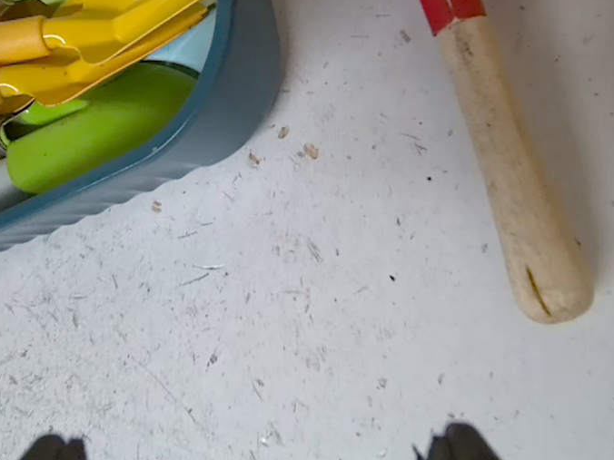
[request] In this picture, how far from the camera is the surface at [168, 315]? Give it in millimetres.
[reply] 266 mm or so.
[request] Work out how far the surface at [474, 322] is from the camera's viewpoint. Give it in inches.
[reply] Close to 8.6 in.
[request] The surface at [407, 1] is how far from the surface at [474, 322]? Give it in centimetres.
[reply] 11.2 cm
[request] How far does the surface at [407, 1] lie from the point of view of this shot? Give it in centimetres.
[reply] It's about 23.2 cm away.
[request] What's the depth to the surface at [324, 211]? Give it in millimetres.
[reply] It's 241 mm away.
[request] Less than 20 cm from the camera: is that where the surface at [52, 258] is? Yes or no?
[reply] no
